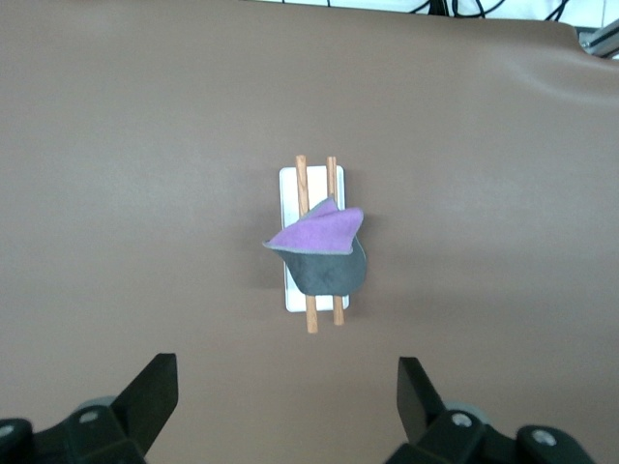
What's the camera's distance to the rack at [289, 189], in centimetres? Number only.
62.6
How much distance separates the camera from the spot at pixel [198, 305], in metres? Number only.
0.637
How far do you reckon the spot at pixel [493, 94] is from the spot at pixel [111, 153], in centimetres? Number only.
65.2
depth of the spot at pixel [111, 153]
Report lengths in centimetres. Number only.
62.0
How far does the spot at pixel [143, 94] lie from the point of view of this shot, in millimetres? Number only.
616
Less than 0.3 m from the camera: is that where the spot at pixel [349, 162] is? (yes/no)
No
